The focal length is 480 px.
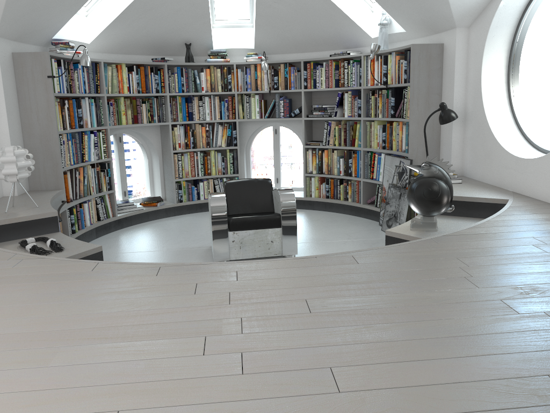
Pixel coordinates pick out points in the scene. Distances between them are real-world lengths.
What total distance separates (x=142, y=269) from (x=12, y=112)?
3.06m

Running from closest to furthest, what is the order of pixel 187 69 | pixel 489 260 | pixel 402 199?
pixel 489 260
pixel 402 199
pixel 187 69

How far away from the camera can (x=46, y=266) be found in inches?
99.0

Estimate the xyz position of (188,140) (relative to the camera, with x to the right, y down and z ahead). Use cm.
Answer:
(-119, -71, 657)

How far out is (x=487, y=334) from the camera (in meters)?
1.66

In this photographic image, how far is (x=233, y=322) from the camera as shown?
1810 mm

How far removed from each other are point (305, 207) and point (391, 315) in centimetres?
490

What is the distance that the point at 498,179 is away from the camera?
14.1 feet

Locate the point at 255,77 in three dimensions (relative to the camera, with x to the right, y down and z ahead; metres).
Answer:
(-0.26, -1.58, 6.58)

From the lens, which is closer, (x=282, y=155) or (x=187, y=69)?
(x=187, y=69)

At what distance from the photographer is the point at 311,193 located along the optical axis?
22.0 ft

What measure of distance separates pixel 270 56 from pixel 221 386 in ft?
19.6

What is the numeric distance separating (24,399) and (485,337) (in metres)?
1.47

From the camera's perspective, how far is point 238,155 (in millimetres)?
6741

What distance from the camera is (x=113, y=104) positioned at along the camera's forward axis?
5806 millimetres

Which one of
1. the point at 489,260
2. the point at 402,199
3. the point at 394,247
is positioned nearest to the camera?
the point at 489,260

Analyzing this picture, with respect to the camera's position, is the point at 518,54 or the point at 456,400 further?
the point at 518,54

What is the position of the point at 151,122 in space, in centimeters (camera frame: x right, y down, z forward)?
(-163, -91, 626)

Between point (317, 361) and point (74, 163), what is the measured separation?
445cm

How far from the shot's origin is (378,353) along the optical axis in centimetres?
156

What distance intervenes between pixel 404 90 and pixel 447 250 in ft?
10.00

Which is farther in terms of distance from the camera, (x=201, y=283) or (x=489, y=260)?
(x=489, y=260)

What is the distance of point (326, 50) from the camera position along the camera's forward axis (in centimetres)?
652
